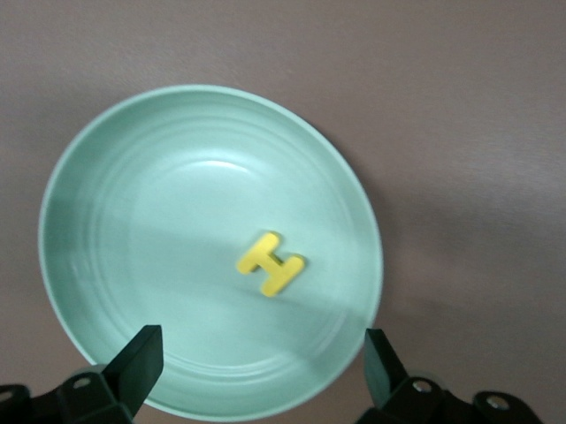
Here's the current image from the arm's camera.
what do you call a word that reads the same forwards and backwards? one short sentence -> it's called a palindrome.
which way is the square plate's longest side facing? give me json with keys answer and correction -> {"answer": null, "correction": "the plate is round, not square, so it has no longest side"}
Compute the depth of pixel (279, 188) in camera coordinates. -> 20.4 cm
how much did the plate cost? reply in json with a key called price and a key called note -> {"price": null, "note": "can't tell the price from a photo"}
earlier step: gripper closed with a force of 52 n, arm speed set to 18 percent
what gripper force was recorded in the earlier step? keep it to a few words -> 52 n
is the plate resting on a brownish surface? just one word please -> yes
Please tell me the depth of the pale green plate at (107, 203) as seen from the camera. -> 21.5 cm
